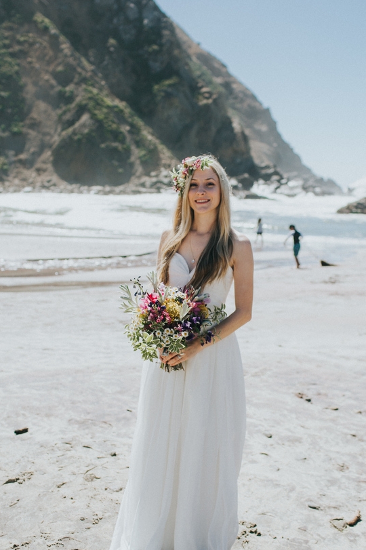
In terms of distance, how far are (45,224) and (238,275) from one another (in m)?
27.7

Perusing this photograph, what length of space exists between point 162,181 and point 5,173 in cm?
2593

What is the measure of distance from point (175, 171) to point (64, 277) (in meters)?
11.1

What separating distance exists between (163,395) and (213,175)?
1312mm

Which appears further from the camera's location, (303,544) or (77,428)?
(77,428)

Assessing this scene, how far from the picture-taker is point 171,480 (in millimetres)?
2674

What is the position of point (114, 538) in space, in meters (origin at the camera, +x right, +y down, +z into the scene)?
(-0.40, 1.54, 2.79)

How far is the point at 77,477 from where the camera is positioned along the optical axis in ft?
11.8

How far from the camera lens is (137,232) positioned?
90.3 ft

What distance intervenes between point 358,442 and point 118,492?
222 centimetres

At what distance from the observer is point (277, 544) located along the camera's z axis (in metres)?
2.98

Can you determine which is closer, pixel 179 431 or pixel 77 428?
pixel 179 431

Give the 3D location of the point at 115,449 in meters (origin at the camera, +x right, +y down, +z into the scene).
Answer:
(-0.57, 1.48, 4.08)

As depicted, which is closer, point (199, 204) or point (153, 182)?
point (199, 204)

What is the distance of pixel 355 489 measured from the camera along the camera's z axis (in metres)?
3.59

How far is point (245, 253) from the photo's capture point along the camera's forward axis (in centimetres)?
280

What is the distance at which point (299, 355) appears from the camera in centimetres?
691

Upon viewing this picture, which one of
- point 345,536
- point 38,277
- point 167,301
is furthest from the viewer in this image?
point 38,277

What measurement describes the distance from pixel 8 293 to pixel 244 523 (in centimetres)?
895

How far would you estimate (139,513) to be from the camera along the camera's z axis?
268 cm

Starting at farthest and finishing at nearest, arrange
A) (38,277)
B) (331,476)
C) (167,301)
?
(38,277)
(331,476)
(167,301)

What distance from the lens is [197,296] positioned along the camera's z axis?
267 centimetres

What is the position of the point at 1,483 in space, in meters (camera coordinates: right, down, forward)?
(-1.31, 1.51, 3.47)
